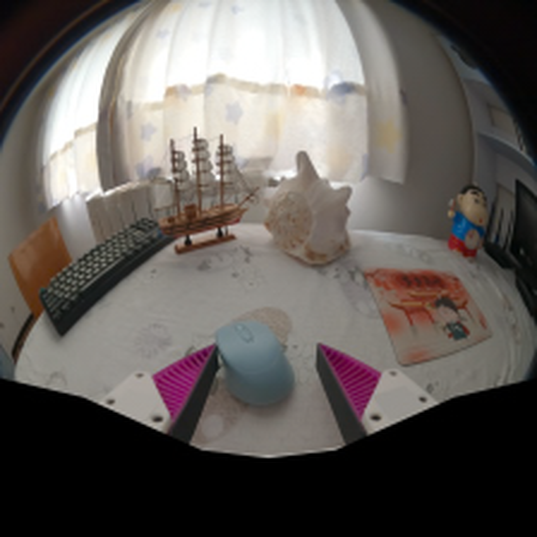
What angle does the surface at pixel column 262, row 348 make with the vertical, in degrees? 82 degrees.
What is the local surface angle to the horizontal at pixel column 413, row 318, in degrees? 1 degree.
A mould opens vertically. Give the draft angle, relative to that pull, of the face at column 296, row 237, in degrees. 14 degrees.
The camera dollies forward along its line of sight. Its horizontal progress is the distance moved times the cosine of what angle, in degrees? 34 degrees.
